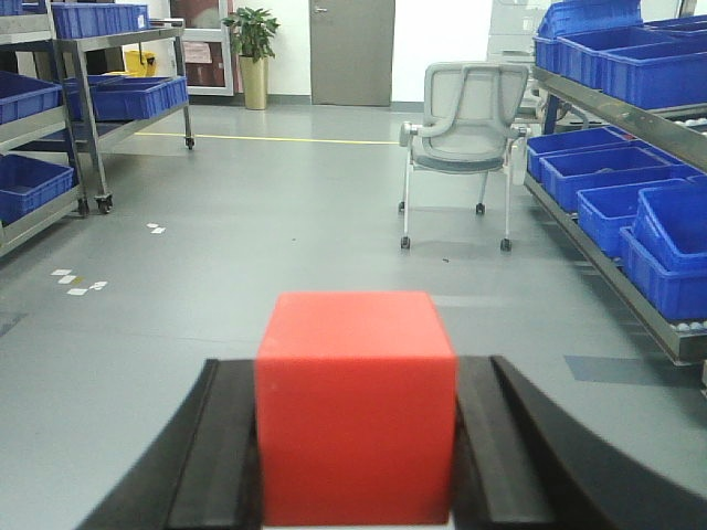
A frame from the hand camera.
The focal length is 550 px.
The estimated depth of the red block seen at (356,387) from the camera is 0.09 m.
Pixel (138,184) sits 3.34 m from the camera.
The distance between the lens and pixel (95,268) is 2.34 m.
Pixel (561,269) lies at roughly 2.35 m from the camera.
The picture puts pixel (126,513) at a depth of 0.07 m.
The distance from the camera to pixel (204,234) is 2.67 m.
The estimated depth of pixel (560,203) from the camera is 2.44 m.
The estimated depth of pixel (91,255) from the camera is 2.46 m.
